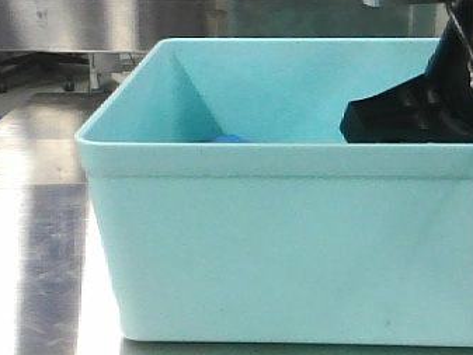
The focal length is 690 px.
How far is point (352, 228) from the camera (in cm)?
29.2
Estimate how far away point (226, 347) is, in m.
0.321
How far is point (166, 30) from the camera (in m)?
0.720
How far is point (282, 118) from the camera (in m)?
0.508
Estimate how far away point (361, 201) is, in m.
0.285
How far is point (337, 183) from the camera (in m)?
0.281
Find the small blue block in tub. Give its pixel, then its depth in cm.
(223, 136), 51.4 cm
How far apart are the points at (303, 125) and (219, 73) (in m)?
0.072
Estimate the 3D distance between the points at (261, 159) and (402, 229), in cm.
6.7
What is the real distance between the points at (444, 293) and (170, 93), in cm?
27.6
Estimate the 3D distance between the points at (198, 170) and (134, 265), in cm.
5.4
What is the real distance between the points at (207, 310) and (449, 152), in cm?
12.6
